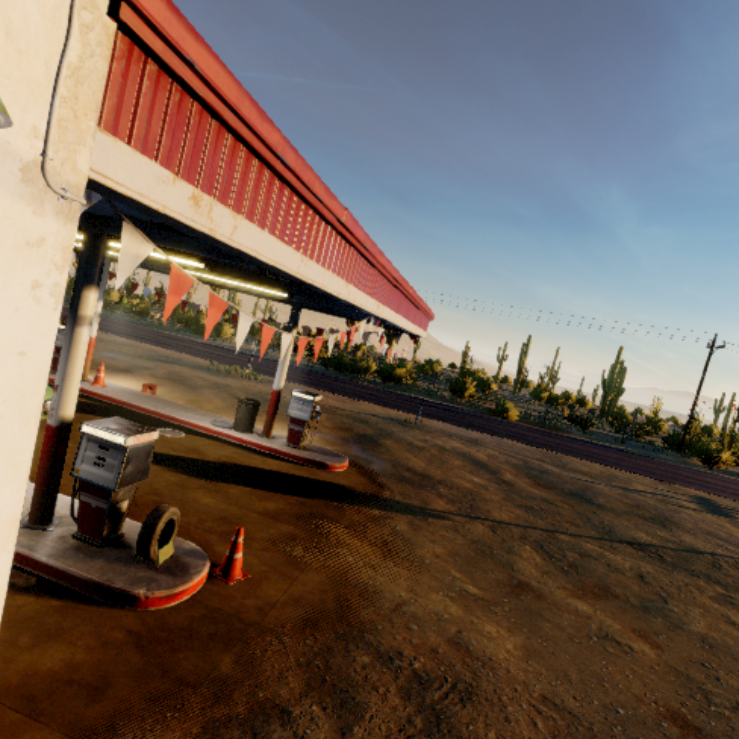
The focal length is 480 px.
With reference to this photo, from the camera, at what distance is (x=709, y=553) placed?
1253cm

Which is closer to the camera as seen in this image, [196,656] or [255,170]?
[255,170]

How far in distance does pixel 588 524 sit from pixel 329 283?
11.3 m

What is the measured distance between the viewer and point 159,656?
16.0ft

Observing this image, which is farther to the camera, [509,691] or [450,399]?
[450,399]

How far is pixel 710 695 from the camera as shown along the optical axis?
651 cm

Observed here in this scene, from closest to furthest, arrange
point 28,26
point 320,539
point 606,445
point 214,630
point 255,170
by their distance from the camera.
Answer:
point 28,26 < point 255,170 < point 214,630 < point 320,539 < point 606,445

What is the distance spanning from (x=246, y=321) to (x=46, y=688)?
3.65 m

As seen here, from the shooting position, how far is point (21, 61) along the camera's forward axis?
62.9 inches

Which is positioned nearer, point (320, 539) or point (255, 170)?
point (255, 170)

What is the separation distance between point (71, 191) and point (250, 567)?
6.25m

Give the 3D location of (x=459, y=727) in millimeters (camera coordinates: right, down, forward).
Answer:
(917, 3650, 4871)

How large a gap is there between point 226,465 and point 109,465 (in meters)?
5.11

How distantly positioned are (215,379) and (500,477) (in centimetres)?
1254

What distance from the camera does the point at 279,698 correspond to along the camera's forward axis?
472 cm

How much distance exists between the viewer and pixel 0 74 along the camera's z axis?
1.55 metres

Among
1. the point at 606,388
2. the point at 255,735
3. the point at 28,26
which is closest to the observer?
the point at 28,26

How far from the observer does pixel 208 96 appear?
95.8 inches

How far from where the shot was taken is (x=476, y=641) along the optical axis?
21.3ft

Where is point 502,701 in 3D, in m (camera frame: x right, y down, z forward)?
(1.50, 3.76, 5.41)

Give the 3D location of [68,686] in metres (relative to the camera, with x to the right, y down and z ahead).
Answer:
(-2.67, 2.83, 4.25)

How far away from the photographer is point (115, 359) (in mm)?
20273

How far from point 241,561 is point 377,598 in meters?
2.05
